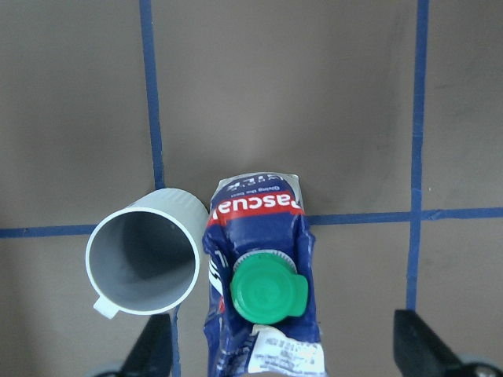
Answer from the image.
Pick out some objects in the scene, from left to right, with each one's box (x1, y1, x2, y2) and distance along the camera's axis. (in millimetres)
- white cup: [86, 188, 208, 319], 345 mm
- blue milk carton: [203, 173, 326, 377], 173 mm

